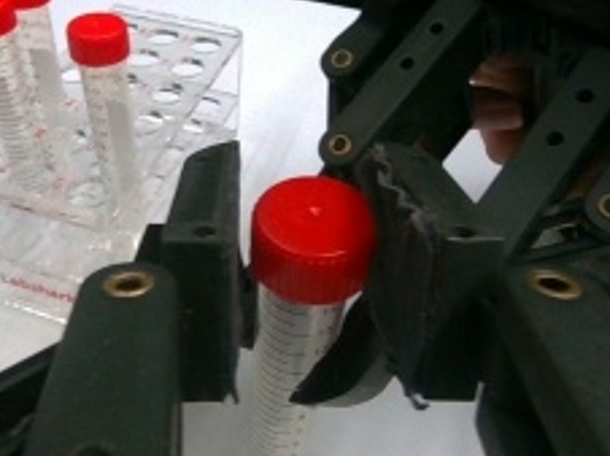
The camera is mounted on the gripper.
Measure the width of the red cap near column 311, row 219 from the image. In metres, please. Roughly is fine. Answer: 0.02m
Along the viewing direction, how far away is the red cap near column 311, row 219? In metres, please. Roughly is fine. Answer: 0.09m
